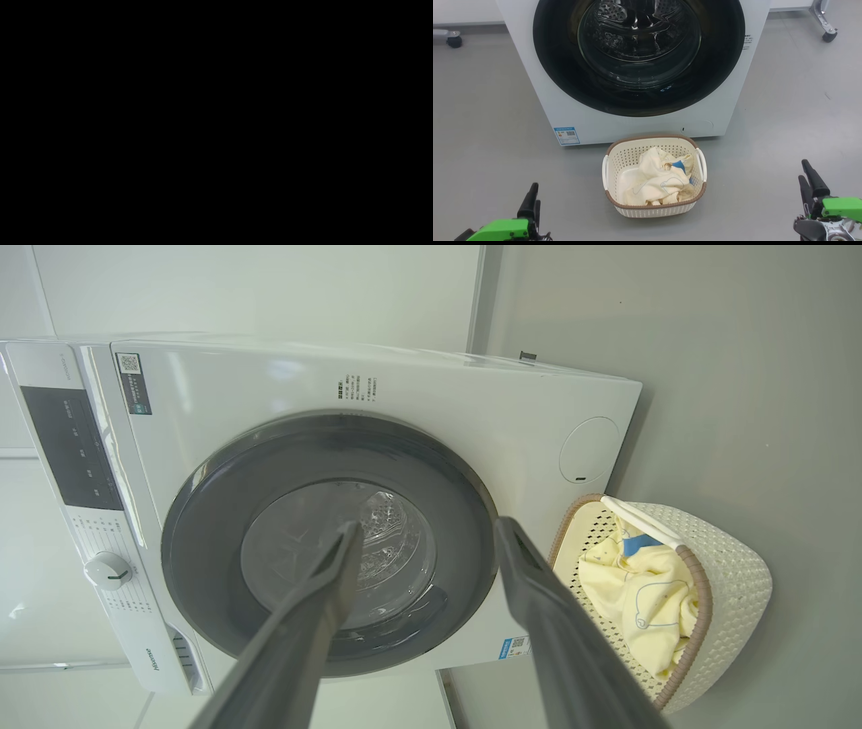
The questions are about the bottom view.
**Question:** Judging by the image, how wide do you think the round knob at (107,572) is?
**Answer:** roughly 5.3 cm

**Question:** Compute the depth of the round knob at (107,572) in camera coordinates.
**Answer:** roughly 43.9 cm

